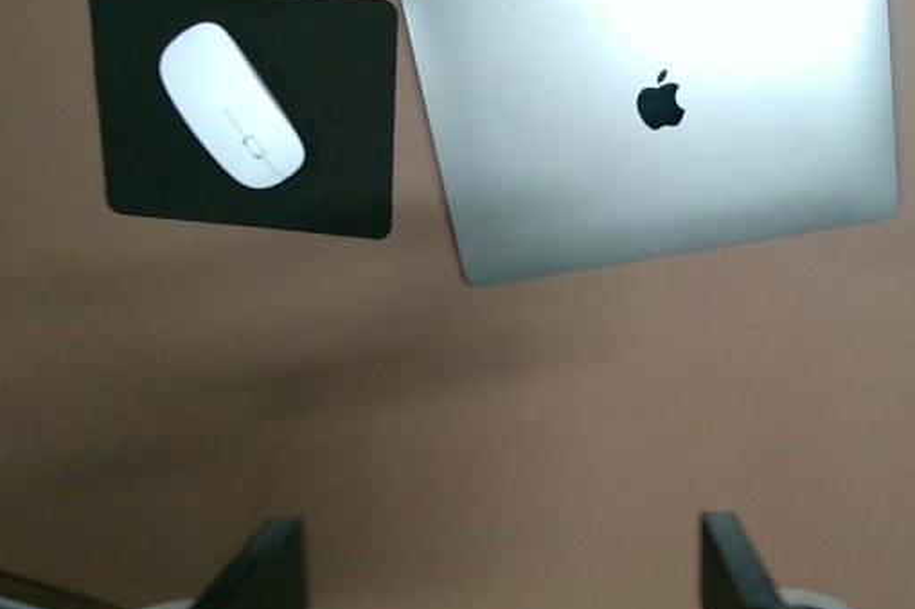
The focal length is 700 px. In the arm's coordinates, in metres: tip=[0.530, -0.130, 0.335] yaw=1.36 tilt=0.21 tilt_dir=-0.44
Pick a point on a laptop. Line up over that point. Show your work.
Laptop: at (662, 90)
Going straight down, the gripper lands at: (557, 220)
Gap right in the image ≈ 0.071 m
Gap up in the image ≈ 0.086 m
Image right, in the arm's axes = (cos(yaw), sin(yaw)) = (cos(1.36), sin(1.36)) = (0.209, 0.978)
Image up, in the arm's axes = (-sin(yaw), cos(yaw)) = (-0.978, 0.209)
Move = gap right × image right + gap up × image up = 0.071 × (0.209, 0.978) + 0.086 × (-0.978, 0.209) = (-0.069, 0.087) m
New position = tip + move = (0.530, -0.130) + (-0.069, 0.087) = (0.461, -0.043) m
Length of the move = √((-0.069)² + 0.087²) = 0.111 m
Lined up before the move (within 0.02 m)? 0.111 ≥ 0.02, so no
